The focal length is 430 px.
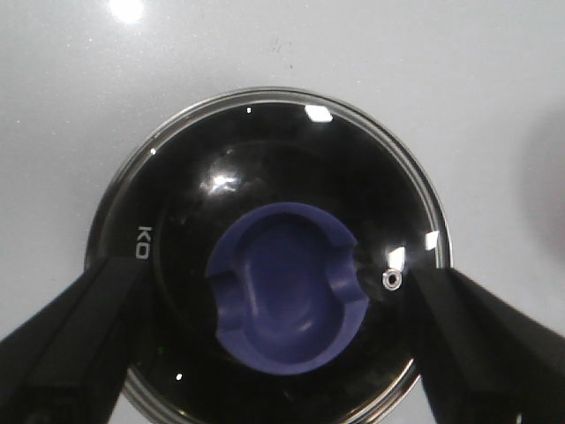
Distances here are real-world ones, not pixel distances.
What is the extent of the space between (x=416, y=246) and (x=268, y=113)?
98mm

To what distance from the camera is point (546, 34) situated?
32.1cm

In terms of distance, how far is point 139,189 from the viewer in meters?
0.201

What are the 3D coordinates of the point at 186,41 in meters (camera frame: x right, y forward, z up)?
(-0.065, 0.293, 0.101)

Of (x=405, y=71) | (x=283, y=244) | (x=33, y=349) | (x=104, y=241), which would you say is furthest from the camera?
(x=405, y=71)

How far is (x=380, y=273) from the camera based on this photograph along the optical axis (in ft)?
0.704

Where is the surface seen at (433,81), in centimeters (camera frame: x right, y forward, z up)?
(10.8, 31.1, 7.9)

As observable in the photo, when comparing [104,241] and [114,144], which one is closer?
[104,241]

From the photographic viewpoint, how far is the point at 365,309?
0.531 ft

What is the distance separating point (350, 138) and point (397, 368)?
0.378ft

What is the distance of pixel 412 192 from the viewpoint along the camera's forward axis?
21.4 centimetres

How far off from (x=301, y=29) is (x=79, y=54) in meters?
0.149

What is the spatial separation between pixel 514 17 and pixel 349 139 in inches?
7.93

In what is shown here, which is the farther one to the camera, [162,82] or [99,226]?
[162,82]

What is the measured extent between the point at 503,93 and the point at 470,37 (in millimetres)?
47

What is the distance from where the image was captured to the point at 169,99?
0.291 m

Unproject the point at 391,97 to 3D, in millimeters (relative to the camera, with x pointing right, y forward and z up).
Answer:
(77, 307, 67)

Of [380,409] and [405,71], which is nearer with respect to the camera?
[380,409]

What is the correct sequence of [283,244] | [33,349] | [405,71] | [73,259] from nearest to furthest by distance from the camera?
[33,349], [283,244], [73,259], [405,71]

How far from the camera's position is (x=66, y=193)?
28.4 cm

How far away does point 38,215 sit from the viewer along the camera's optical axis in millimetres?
282

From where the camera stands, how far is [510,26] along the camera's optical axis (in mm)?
319

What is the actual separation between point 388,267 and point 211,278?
97 mm
